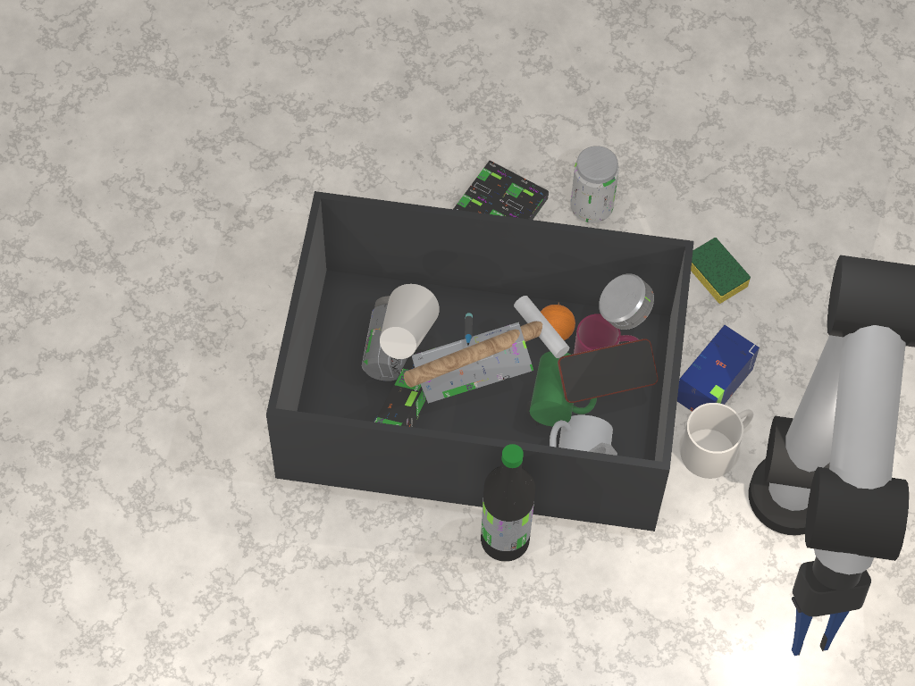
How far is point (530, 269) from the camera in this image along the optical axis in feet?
10.711

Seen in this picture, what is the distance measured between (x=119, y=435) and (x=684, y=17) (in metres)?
1.271

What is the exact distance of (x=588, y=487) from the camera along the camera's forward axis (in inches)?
119.67

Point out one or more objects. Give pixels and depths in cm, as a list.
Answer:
- mug (713, 439): 321.7 cm
- cup (407, 320): 310.6 cm

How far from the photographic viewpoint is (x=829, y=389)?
2.708 m

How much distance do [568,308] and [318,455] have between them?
52.1 centimetres

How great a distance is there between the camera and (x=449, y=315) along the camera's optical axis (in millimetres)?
3322

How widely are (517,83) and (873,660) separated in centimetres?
118.9

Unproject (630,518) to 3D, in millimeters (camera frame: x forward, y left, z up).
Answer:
(3114, -267, -271)

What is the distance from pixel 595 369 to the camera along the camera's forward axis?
313.0 centimetres

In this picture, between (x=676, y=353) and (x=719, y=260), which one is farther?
(x=719, y=260)

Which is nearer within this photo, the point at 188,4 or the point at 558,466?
the point at 558,466

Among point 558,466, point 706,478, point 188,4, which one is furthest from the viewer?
point 188,4

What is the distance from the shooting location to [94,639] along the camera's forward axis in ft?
9.978

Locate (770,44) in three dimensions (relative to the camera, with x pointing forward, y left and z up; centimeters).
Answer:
(360.9, -56.0, 53.5)

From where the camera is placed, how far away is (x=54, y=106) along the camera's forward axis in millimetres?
3520

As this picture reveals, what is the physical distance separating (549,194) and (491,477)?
67.5 centimetres

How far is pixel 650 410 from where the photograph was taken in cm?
324.2
